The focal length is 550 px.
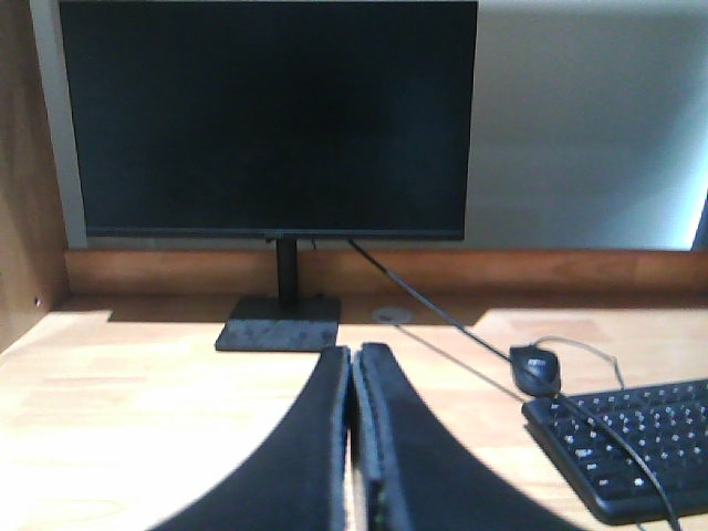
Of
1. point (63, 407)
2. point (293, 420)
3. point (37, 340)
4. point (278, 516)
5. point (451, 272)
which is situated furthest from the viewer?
point (451, 272)

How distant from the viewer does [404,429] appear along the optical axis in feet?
0.267

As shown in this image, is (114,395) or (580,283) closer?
(114,395)

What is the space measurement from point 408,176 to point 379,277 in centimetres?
25.3

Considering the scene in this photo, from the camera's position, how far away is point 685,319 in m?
0.876

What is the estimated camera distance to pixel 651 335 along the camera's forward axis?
2.705 ft

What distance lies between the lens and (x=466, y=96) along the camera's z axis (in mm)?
713

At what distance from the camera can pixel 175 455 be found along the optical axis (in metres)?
0.574

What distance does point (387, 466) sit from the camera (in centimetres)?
7.2

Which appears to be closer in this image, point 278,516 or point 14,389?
point 278,516

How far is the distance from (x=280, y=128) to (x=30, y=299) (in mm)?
465

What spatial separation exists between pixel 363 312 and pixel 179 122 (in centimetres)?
39.9

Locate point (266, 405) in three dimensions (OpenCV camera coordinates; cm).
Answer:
(-10.6, 18.6, 65.6)

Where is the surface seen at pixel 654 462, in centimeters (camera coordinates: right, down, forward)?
(28.2, 20.2, 52.4)

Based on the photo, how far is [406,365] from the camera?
74.0 cm

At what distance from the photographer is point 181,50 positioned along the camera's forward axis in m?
0.699

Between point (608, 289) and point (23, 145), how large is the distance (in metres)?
0.962
